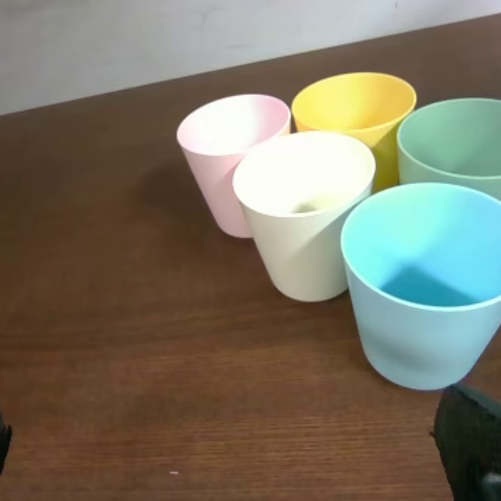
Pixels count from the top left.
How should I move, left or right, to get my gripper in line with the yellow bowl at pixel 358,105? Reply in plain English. To bring the tool in line with the yellow bowl at pixel 358,105, nudge it right.
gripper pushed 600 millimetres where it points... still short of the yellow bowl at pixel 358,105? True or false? false
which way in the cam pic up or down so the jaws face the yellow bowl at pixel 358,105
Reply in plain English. To line up on the yellow bowl at pixel 358,105, the camera view shows the gripper should go up.
